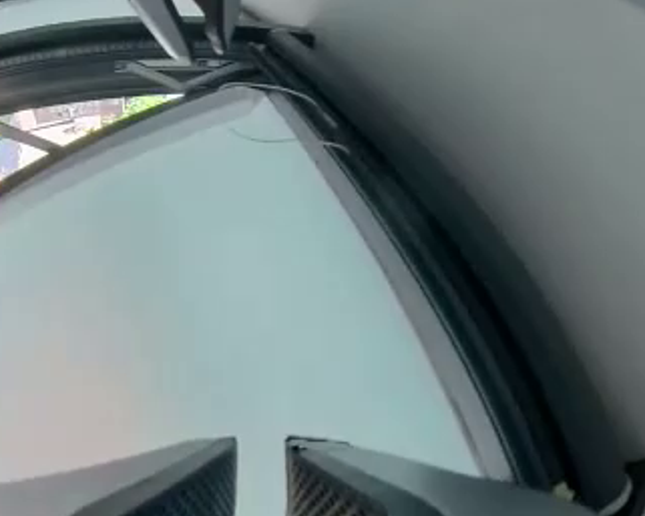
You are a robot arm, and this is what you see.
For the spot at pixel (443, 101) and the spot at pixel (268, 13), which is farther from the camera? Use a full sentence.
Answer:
Comparing the spot at pixel (268, 13) and the spot at pixel (443, 101), the more distant object is the spot at pixel (268, 13).
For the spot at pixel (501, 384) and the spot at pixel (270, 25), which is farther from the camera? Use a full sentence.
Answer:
Comparing the spot at pixel (270, 25) and the spot at pixel (501, 384), the more distant object is the spot at pixel (270, 25).
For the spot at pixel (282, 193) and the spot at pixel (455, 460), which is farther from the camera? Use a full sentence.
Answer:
Comparing the spot at pixel (455, 460) and the spot at pixel (282, 193), the more distant object is the spot at pixel (282, 193).
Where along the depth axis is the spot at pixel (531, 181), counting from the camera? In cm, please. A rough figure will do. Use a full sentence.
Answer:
The spot at pixel (531, 181) sits 32 cm from the camera.
